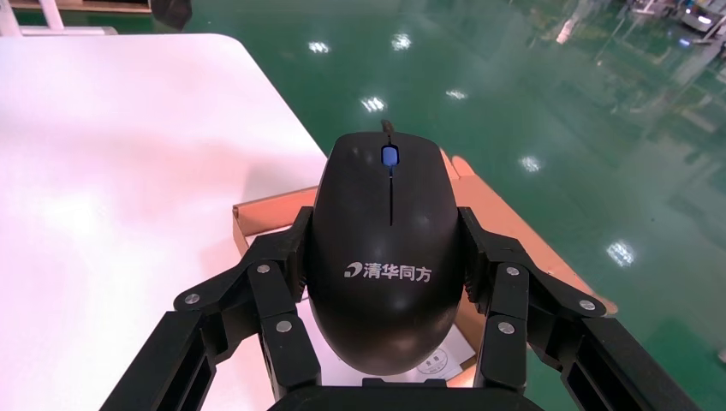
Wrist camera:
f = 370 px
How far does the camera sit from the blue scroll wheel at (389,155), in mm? ~144 millimeters
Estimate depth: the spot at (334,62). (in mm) ~2365 millimeters
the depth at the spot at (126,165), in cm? ~43.3 centimeters
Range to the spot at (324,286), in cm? ~12.8 centimeters
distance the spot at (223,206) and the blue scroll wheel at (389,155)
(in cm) ~33.5 centimeters
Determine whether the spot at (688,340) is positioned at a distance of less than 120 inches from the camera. Yes
